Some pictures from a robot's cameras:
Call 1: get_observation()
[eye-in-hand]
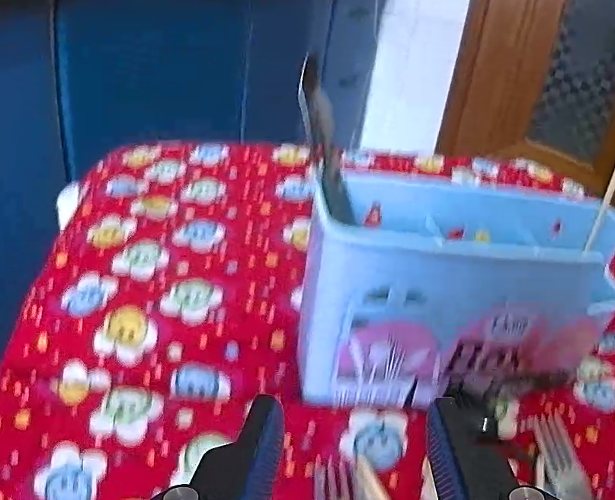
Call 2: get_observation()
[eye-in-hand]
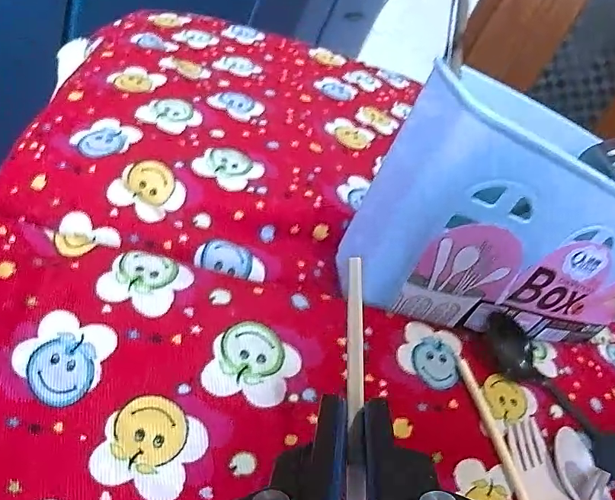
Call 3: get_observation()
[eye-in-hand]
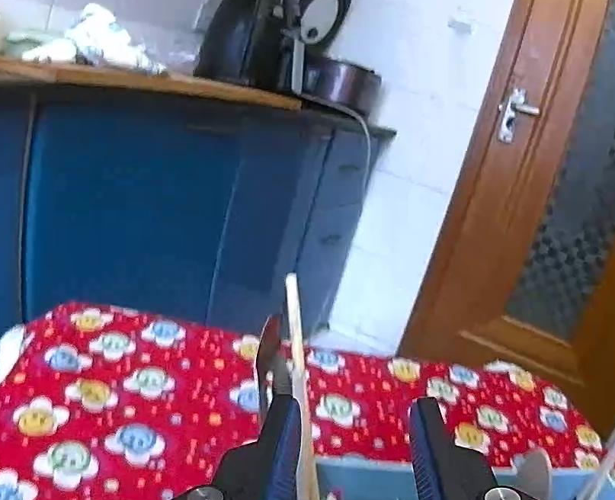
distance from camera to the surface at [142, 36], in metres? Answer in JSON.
{"value_m": 1.145}
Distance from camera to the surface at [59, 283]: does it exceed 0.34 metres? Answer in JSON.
{"value": true}
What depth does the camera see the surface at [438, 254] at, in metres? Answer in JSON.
{"value_m": 1.533}
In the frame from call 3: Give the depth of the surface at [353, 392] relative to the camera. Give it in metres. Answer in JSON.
{"value_m": 0.412}
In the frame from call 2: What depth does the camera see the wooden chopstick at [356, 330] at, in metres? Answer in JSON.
{"value_m": 0.145}
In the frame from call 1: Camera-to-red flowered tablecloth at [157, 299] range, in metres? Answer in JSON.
{"value_m": 0.303}
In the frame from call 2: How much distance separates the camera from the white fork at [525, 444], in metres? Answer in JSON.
{"value_m": 0.186}
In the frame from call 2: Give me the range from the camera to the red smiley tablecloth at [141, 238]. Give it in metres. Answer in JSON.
{"value_m": 0.219}
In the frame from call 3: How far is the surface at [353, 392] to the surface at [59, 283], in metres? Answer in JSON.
{"value_m": 0.484}
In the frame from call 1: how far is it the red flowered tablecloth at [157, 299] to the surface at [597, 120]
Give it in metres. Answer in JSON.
{"value_m": 1.513}
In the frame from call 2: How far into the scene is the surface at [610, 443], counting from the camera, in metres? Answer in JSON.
{"value_m": 0.166}
